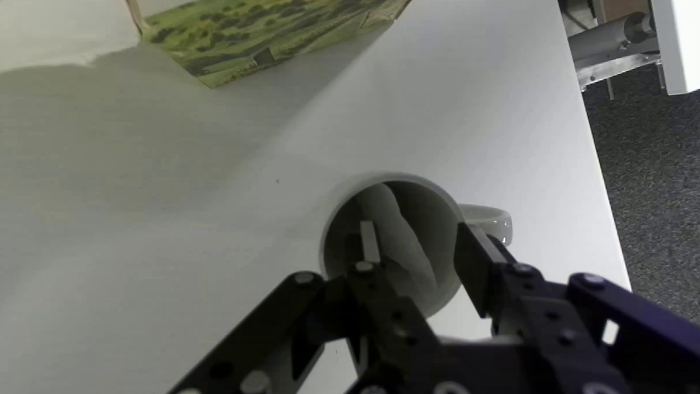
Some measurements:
Can you tell how far pixel (x=597, y=94) is from the camera?
Answer:
Around 52.7 inches.
Camera distance of pixel (x=256, y=42)?
Answer:
Around 7.7 inches.
Find the depth of pixel (x=80, y=106).
Answer:
Around 10.5 inches.
In this picture, how far from the camera is pixel (x=323, y=100)?
Answer:
Around 11.1 inches.
In this picture, how far from the camera is pixel (x=544, y=55)?
Answer:
Around 11.6 inches.
